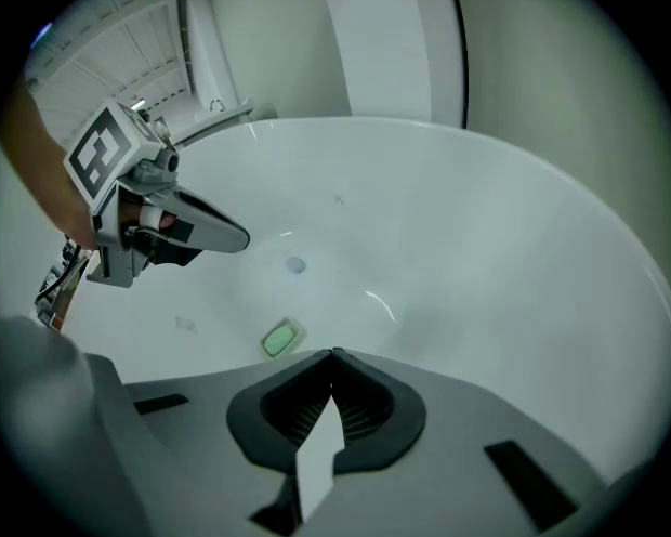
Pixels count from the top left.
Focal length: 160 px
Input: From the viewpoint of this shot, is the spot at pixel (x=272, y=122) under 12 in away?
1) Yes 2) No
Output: 2)
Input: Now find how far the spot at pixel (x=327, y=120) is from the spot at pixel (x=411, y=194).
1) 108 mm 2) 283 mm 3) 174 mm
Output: 2)
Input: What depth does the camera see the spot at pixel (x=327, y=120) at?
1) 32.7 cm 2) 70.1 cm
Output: 1)
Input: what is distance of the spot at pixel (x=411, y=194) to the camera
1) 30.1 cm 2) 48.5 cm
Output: 1)
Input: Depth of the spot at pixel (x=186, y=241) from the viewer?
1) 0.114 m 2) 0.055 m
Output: 1)
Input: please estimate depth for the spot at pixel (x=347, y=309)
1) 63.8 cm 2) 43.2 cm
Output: 2)
